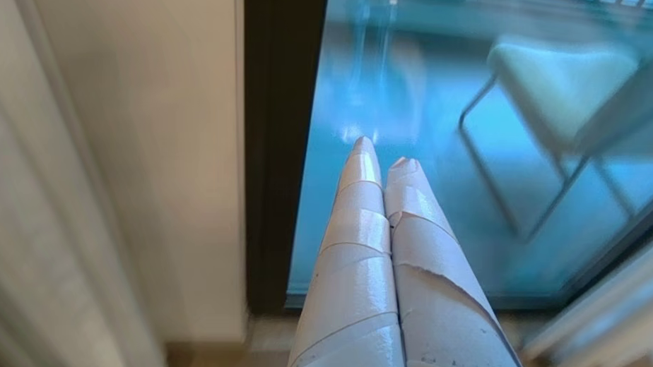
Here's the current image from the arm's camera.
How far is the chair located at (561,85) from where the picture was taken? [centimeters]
Around 76.4 centimeters.

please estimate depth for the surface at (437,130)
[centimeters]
83.7 centimeters from the camera.

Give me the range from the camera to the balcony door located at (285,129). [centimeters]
Maybe 76.6 centimeters.

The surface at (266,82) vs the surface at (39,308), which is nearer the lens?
The surface at (39,308).

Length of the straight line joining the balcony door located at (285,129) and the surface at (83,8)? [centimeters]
That's roughly 33.9 centimeters.

